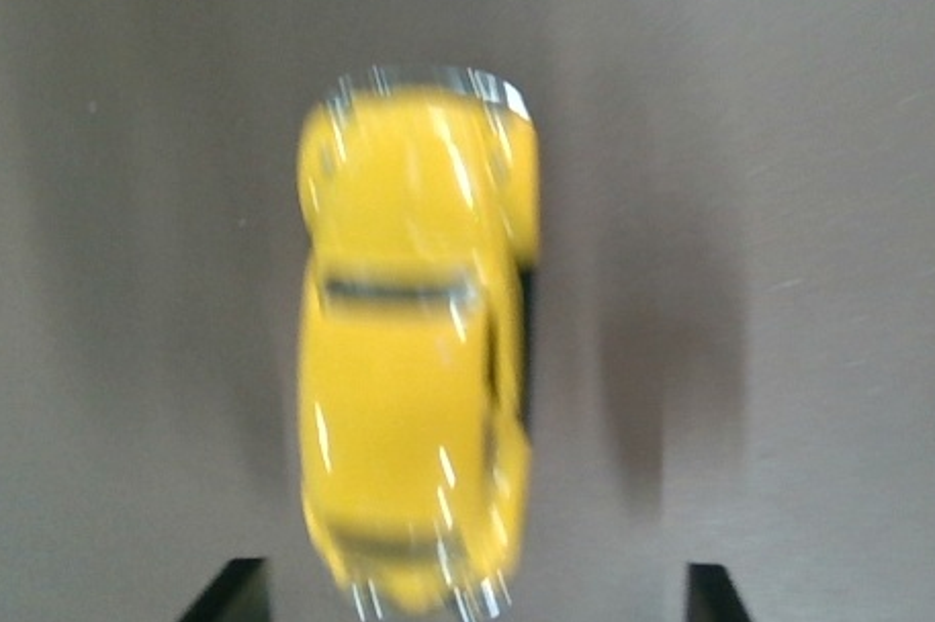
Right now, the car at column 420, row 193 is 8.3 cm from the gripper tips.
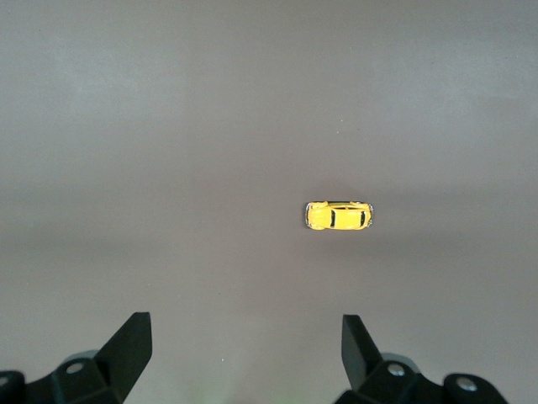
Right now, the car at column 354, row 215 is 39.4 cm from the gripper tips.
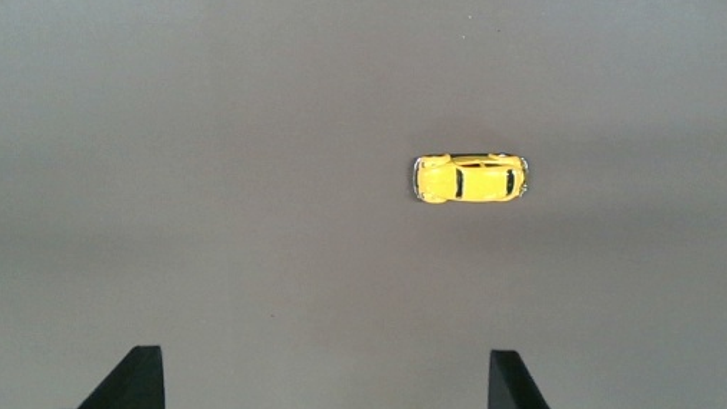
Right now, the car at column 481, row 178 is 38.7 cm from the gripper tips.
